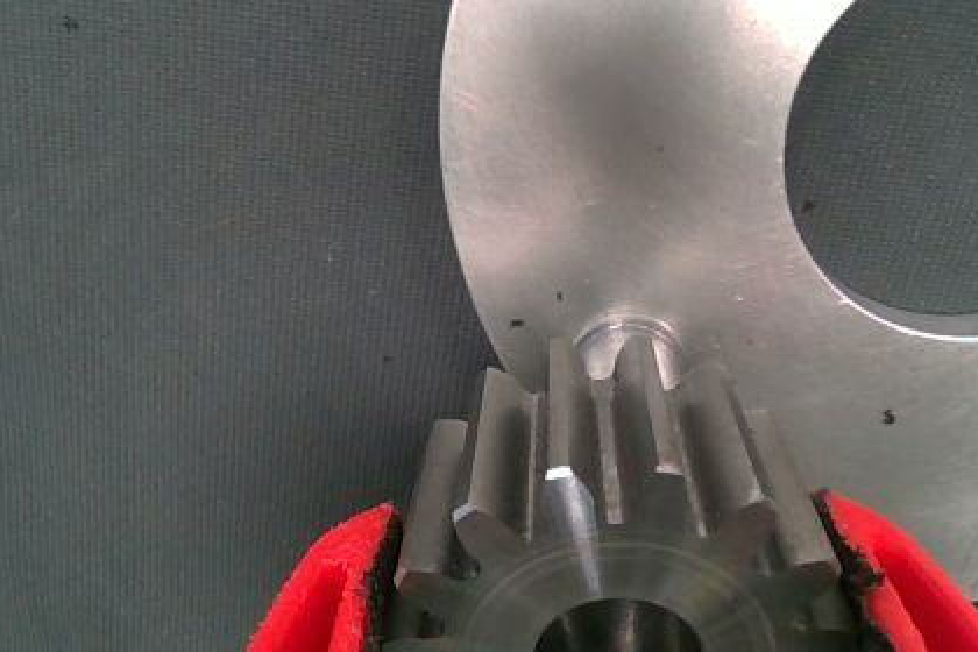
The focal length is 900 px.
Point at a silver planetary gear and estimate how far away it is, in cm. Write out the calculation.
Position in the image: (620, 571)
Edge pixels: (401, 553), (847, 609)
Apparent span = sqrt((847 - 401)**2 + (609 - 553)**2) = 450 px
True span ~ 4.0 cm
Distance = focal length * true span / apparent span = 900 * 4.0 / 450 = 8.0 cm
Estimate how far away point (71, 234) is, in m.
0.130
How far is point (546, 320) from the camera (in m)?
0.120
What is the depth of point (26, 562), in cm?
15.3
